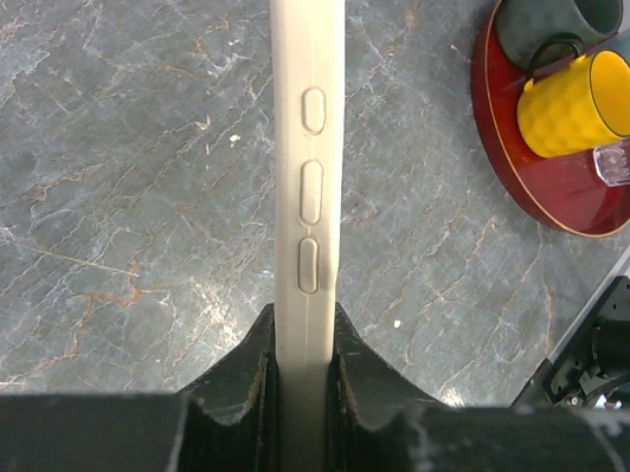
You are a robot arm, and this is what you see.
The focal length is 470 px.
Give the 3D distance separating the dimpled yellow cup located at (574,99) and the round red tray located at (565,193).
Roughly 127 mm.
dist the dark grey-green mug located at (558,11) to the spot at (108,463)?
Roughly 529 mm.
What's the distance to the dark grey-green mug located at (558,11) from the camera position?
Roughly 442 mm.
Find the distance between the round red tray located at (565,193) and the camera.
Roughly 531 mm.
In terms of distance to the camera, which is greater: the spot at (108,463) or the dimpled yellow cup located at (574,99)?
The dimpled yellow cup located at (574,99).
